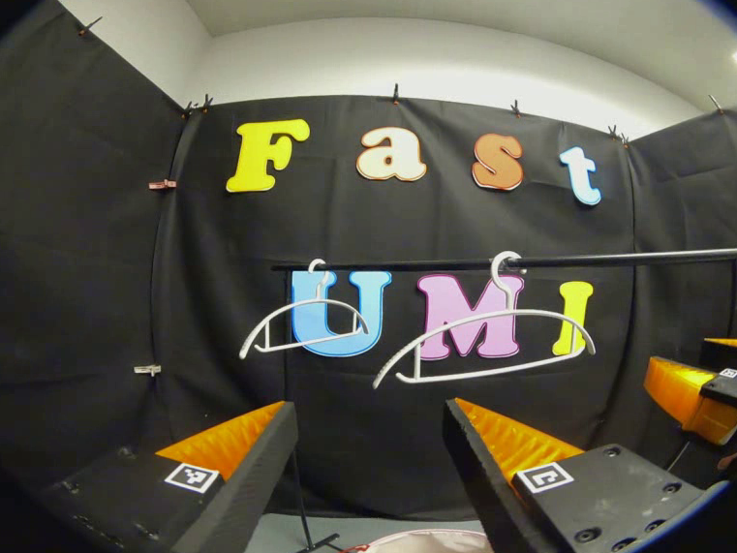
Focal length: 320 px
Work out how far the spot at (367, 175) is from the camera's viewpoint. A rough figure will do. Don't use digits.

Nine hundred ninety-one millimetres

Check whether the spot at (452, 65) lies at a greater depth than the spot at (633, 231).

Yep

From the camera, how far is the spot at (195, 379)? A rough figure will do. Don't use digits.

Nine hundred fifty-five millimetres

